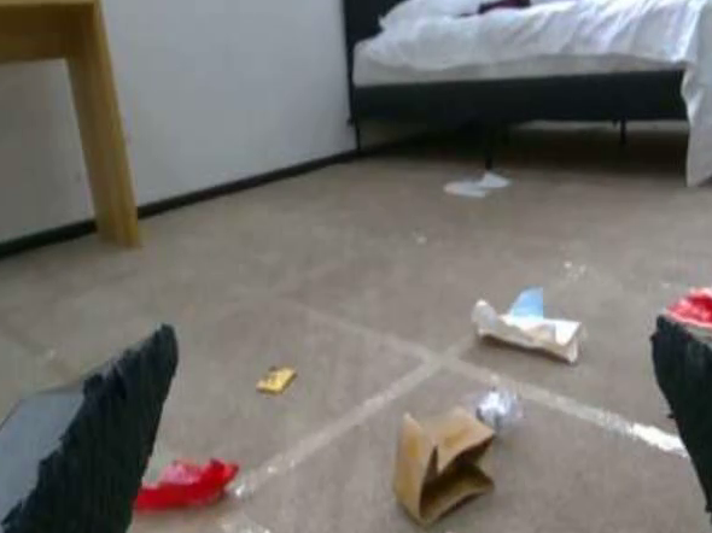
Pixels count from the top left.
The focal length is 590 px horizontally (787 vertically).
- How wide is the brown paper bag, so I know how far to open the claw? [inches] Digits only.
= 5
